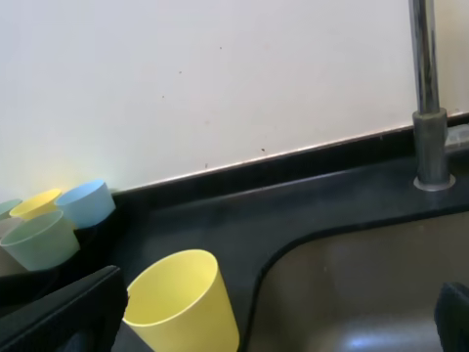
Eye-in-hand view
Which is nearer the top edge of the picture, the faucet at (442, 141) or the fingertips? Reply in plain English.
The faucet at (442, 141) is closer to the top edge than the fingertips.

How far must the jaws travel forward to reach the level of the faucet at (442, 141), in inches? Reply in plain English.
The along-axis distance from the fingertips to the faucet at (442, 141) works out to 11.3in.

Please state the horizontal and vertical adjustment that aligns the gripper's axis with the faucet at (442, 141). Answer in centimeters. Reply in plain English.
The alignment correction needed for the faucet at (442, 141) in the tool frame is 18.5cm to the right and 6.3cm down.

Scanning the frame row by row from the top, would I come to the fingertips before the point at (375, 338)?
Yes.

